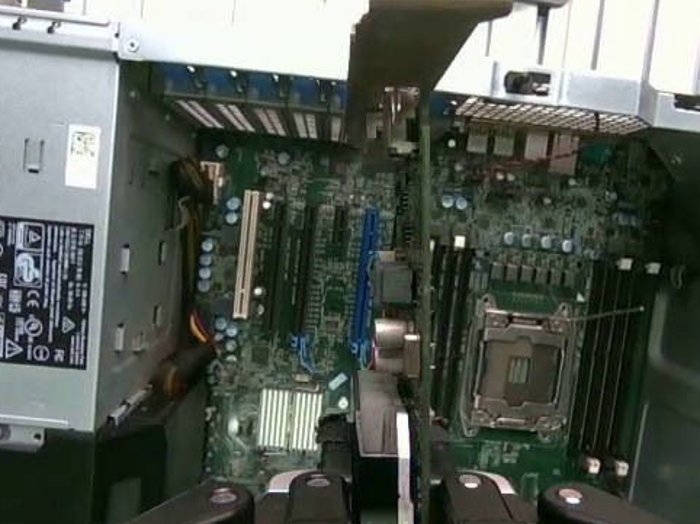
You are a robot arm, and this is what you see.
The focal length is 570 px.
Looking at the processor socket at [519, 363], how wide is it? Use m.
Maybe 0.074 metres.
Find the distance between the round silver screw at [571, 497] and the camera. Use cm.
About 10.4 centimetres.
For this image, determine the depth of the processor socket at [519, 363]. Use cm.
Somewhere near 40.2 centimetres.
